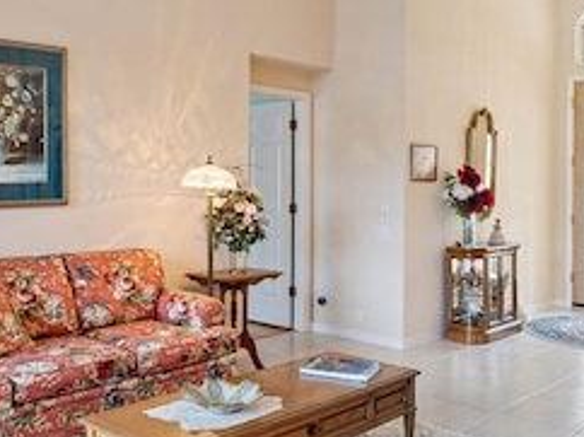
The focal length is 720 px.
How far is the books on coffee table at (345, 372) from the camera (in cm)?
347.3
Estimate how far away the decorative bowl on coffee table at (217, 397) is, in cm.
287.6
